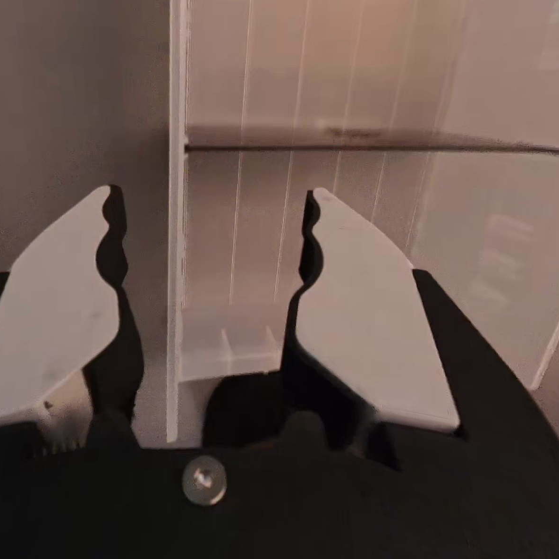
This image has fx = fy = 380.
further back: the spot at (41, 219) or the spot at (343, 366) ... The spot at (41, 219)
est. distance the spot at (343, 366) to the spot at (368, 496) ... 22mm
depth of the spot at (363, 6) ... 213mm
the spot at (170, 371) depth beyond the spot at (368, 496) ... 136mm
sensor-to-spot at (545, 197) distance ... 229mm
measured depth of the spot at (10, 311) ... 73mm
